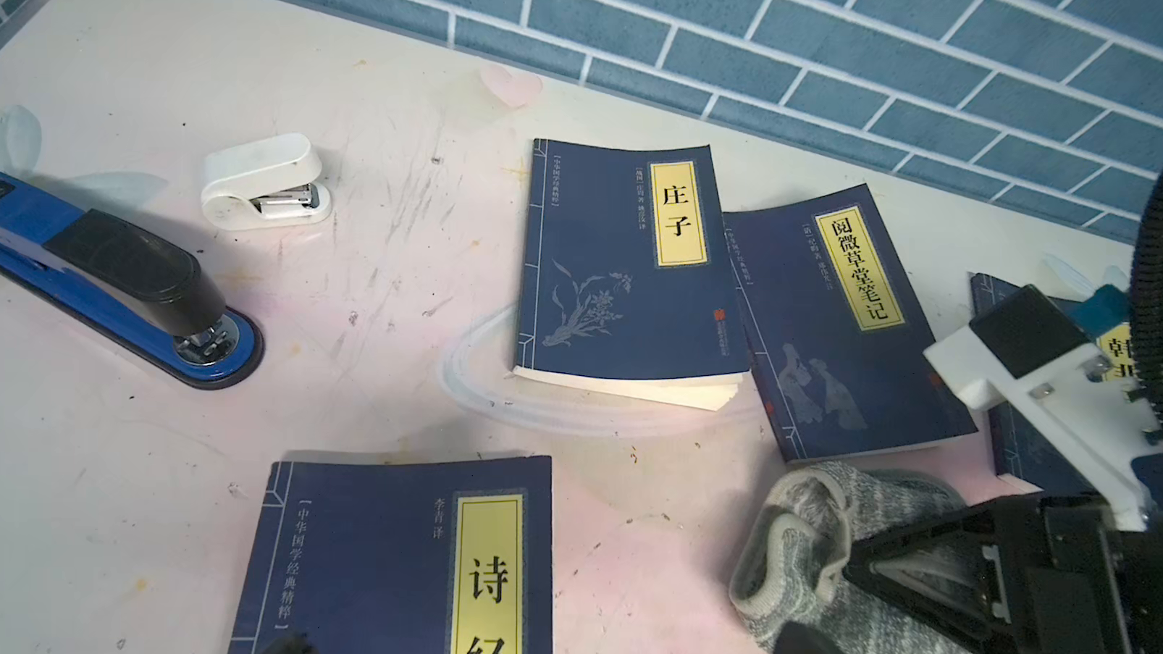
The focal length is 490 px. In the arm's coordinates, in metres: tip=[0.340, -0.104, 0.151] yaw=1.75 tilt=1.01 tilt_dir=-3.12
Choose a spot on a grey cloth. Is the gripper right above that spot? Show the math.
Grey cloth: pixel (829, 503)
Spot straight below the gripper: (472, 647)
Error right in the picture ≈ 0.177 m
Error up in the picture ≈ 0.060 m
Picture right, in the arm's axes = (cos(yaw), sin(yaw)) = (cos(1.75), sin(1.75)) = (-0.178, 0.984)
Picture up, in the arm's axes = (-sin(yaw), cos(yaw)) = (-0.984, -0.178)
Move = error right × picture right + error up × picture up = 0.177 × (-0.178, 0.984) + 0.060 × (-0.984, -0.178) = (-0.091, 0.163) m
Goal = tip + move = (0.340, -0.104) + (-0.091, 0.163) = (0.249, 0.059) m
Length of the move = √((-0.091)² + 0.163²) = 0.187 m
Lined up (within 0.02 m)? 0.187 ≥ 0.02, so no
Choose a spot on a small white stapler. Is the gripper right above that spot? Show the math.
Small white stapler: pixel (264, 190)
Spot straight below the gripper: (472, 647)
Error right in the picture ≈ -0.129 m
Error up in the picture ≈ 0.203 m
Picture right, in the arm's axes = (cos(yaw), sin(yaw)) = (cos(1.75), sin(1.75)) = (-0.178, 0.984)
Picture up, in the arm's axes = (-sin(yaw), cos(yaw)) = (-0.984, -0.178)
Move = error right × picture right + error up × picture up = -0.129 × (-0.178, 0.984) + 0.203 × (-0.984, -0.178) = (-0.177, -0.163) m
Goal = tip + move = (0.340, -0.104) + (-0.177, -0.163) = (0.163, -0.267) m
Length of the move = √((-0.177)² + (-0.163)²) = 0.241 m
Lined up (within 0.02 m)? 0.241 ≥ 0.02, so no
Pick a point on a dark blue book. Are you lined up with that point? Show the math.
Dark blue book: pixel (399, 563)
Spot straight below the gripper: (472, 647)
Error right in the picture ≈ -0.032 m
Error up in the picture ≈ 0.029 m
Picture right, in the arm's axes = (cos(yaw), sin(yaw)) = (cos(1.75), sin(1.75)) = (-0.178, 0.984)
Picture up, in the arm's axes = (-sin(yaw), cos(yaw)) = (-0.984, -0.178)
Move = error right × picture right + error up × picture up = -0.032 × (-0.178, 0.984) + 0.029 × (-0.984, -0.178) = (-0.023, -0.037) m
Goal = tip + move = (0.340, -0.104) + (-0.023, -0.037) = (0.317, -0.141) m
Length of the move = √((-0.023)² + (-0.037)²) = 0.044 m
Lined up (within 0.02 m)? 0.044 ≥ 0.02, so no
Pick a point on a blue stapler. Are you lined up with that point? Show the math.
Blue stapler: pixel (119, 277)
Spot straight below the gripper: (472, 647)
Error right in the picture ≈ -0.155 m
Error up in the picture ≈ 0.122 m
Picture right, in the arm's axes = (cos(yaw), sin(yaw)) = (cos(1.75), sin(1.75)) = (-0.178, 0.984)
Picture up, in the arm's axes = (-sin(yaw), cos(yaw)) = (-0.984, -0.178)
Move = error right × picture right + error up × picture up = -0.155 × (-0.178, 0.984) + 0.122 × (-0.984, -0.178) = (-0.092, -0.174) m
Goal = tip + move = (0.340, -0.104) + (-0.092, -0.174) = (0.248, -0.278) m
Length of the move = √((-0.092)² + (-0.174)²) = 0.197 m
Lined up (within 0.02 m)? 0.197 ≥ 0.02, so no
